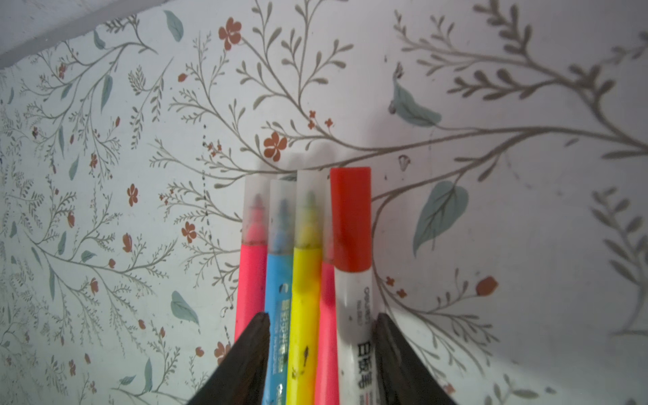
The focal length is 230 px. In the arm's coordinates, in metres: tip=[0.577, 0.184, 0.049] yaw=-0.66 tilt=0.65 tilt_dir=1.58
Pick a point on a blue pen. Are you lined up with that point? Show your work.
Blue pen: at (278, 291)
Spot straight below the gripper: (326, 318)
Offset right in the picture ≈ -0.026 m
Offset up in the picture ≈ 0.006 m
Picture right, in the arm's axes = (cos(yaw), sin(yaw)) = (cos(-0.66), sin(-0.66)) = (0.790, -0.613)
Picture up, in the arm's axes = (-sin(yaw), cos(yaw)) = (0.613, 0.790)
Move = offset right × picture right + offset up × picture up = -0.026 × (0.790, -0.613) + 0.006 × (0.613, 0.790) = (-0.017, 0.021) m
New position = tip + move = (0.577, 0.184) + (-0.017, 0.021) = (0.560, 0.205) m
Distance to move = √((-0.017)² + 0.021²) = 0.027 m
Lined up (within 0.02 m)? 0.027 ≥ 0.02, so no
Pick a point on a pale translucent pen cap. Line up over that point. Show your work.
Pale translucent pen cap: at (255, 210)
Spot straight below the gripper: (326, 318)
Offset right in the picture ≈ -0.046 m
Offset up in the picture ≈ 0.044 m
Picture right, in the arm's axes = (cos(yaw), sin(yaw)) = (cos(-0.66), sin(-0.66)) = (0.790, -0.613)
Picture up, in the arm's axes = (-sin(yaw), cos(yaw)) = (0.613, 0.790)
Move = offset right × picture right + offset up × picture up = -0.046 × (0.790, -0.613) + 0.044 × (0.613, 0.790) = (-0.009, 0.063) m
New position = tip + move = (0.577, 0.184) + (-0.009, 0.063) = (0.568, 0.247) m
Distance to move = √((-0.009)² + 0.063²) = 0.064 m
Lined up before moving (within 0.02 m)? 0.064 ≥ 0.02, so no
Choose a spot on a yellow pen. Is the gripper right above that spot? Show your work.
Yellow pen: at (304, 298)
Spot straight below the gripper: (326, 318)
Offset right in the picture ≈ -0.011 m
Offset up in the picture ≈ 0.006 m
Picture right, in the arm's axes = (cos(yaw), sin(yaw)) = (cos(-0.66), sin(-0.66)) = (0.790, -0.613)
Picture up, in the arm's axes = (-sin(yaw), cos(yaw)) = (0.613, 0.790)
Move = offset right × picture right + offset up × picture up = -0.011 × (0.790, -0.613) + 0.006 × (0.613, 0.790) = (-0.005, 0.011) m
New position = tip + move = (0.577, 0.184) + (-0.005, 0.011) = (0.572, 0.195) m
Distance to move = √((-0.005)² + 0.011²) = 0.012 m
Lined up (within 0.02 m)? 0.012 < 0.02, so yes
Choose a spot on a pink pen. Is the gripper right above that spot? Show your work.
Pink pen: at (250, 280)
Spot straight below the gripper: (326, 318)
Offset right in the picture ≈ -0.046 m
Offset up in the picture ≈ 0.009 m
Picture right, in the arm's axes = (cos(yaw), sin(yaw)) = (cos(-0.66), sin(-0.66)) = (0.790, -0.613)
Picture up, in the arm's axes = (-sin(yaw), cos(yaw)) = (0.613, 0.790)
Move = offset right × picture right + offset up × picture up = -0.046 × (0.790, -0.613) + 0.009 × (0.613, 0.790) = (-0.031, 0.035) m
New position = tip + move = (0.577, 0.184) + (-0.031, 0.035) = (0.546, 0.219) m
Distance to move = √((-0.031)² + 0.035²) = 0.047 m
Lined up (within 0.02 m)? 0.047 ≥ 0.02, so no
